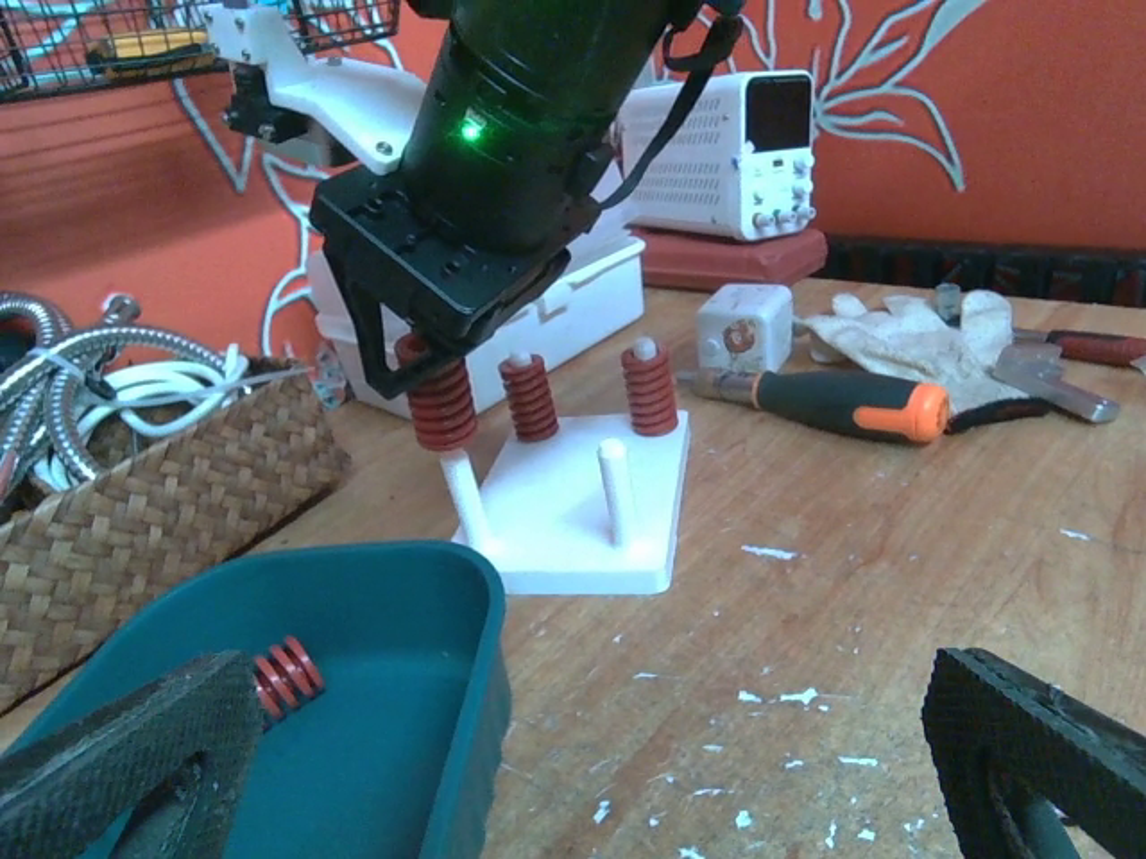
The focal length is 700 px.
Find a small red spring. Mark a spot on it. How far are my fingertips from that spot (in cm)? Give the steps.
Where the fingertips would meet: at (590, 683), depth ~ 9.5 cm
Small red spring: at (289, 679), depth ~ 30.0 cm
Ahead = object depth - fingertip depth = 30.0 - 9.5 = 20.5 cm
Right of the fingertips ~ -12.9 cm
Down from the fingertips ~ 7.1 cm
Straight-line distance = sqrt(ahead**2 + right**2 + down**2) = sqrt(20.5**2 + (-12.9)**2 + 7.1**2) = 25.2 cm
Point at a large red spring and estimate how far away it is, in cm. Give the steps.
Pixel: (523, 371)
Edges: (518, 352), (540, 441)
Apparent size = sqrt((540 - 518)**2 + (441 - 352)**2) = 92 px
Real size ~ 6.0 cm
Distance = focal length * real size / apparent size = 700 * 6.0 / 92 = 45.7 cm
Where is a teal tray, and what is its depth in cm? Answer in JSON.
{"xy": [380, 770], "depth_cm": 27.6}
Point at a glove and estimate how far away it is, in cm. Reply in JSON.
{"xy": [905, 340], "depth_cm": 49.6}
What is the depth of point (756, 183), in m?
0.641
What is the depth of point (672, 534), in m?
0.363
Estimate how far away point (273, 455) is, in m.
0.425
